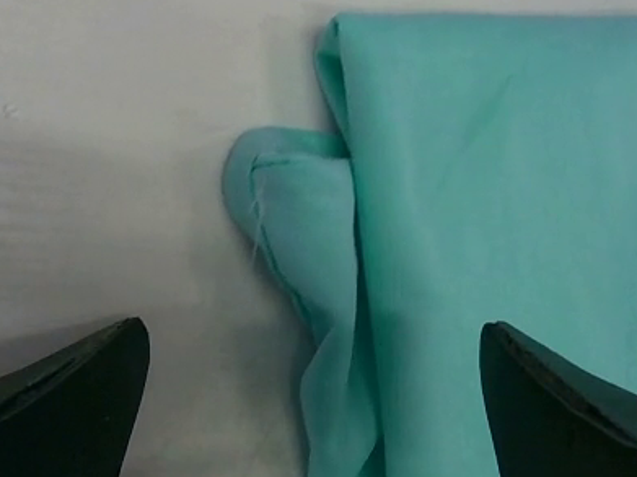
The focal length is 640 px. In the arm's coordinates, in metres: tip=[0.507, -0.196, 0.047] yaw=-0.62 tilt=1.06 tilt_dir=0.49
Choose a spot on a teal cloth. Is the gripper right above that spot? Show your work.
Teal cloth: at (515, 171)
Spot straight below the gripper: (248, 323)
Gap right in the picture ≈ 0.090 m
Gap up in the picture ≈ 0.047 m
Picture right, in the arm's axes = (cos(yaw), sin(yaw)) = (cos(-0.62), sin(-0.62)) = (0.814, -0.581)
Picture up, in the arm's axes = (-sin(yaw), cos(yaw)) = (0.581, 0.814)
Move = gap right * picture right + gap up * picture up = 0.090 * (0.814, -0.581) + 0.047 * (0.581, 0.814) = (0.101, -0.014) m
New position = tip + move = (0.507, -0.196) + (0.101, -0.014) = (0.608, -0.210) m
Distance to move = sqrt(0.101^2 + (-0.014)^2) = 0.102 m
Lined up (within 0.02 m)? 0.102 >= 0.02, so no
